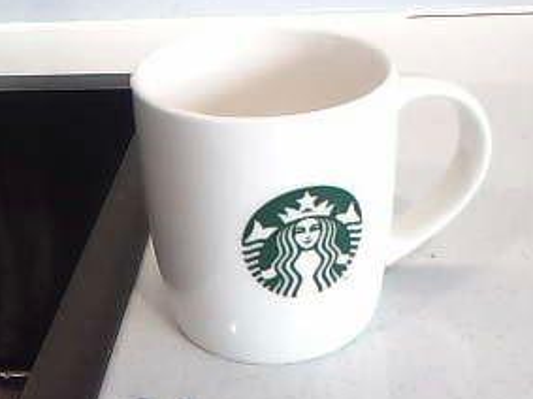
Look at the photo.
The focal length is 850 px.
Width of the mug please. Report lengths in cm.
12.0 cm, roughly.
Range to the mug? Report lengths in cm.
Somewhere near 25.2 cm.
